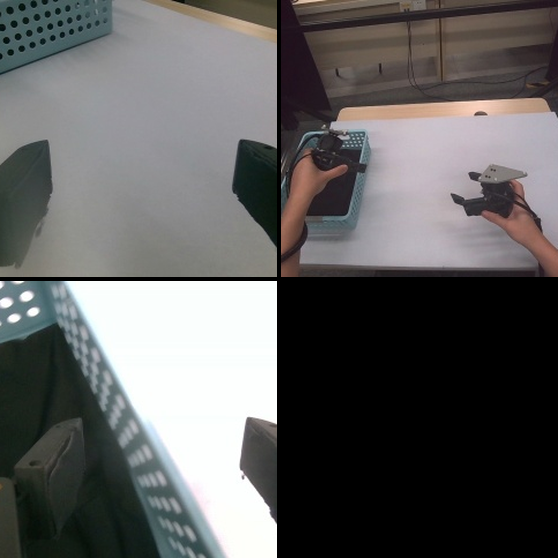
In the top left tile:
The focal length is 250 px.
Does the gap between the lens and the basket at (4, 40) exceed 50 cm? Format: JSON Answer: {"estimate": false}
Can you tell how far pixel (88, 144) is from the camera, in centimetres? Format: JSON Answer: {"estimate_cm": 22.6}
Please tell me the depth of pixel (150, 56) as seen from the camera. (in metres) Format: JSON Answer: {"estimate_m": 0.340}
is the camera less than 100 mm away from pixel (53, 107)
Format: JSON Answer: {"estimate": false}
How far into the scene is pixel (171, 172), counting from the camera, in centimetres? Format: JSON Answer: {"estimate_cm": 20.4}
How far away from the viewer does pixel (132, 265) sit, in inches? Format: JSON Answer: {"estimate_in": 6.0}
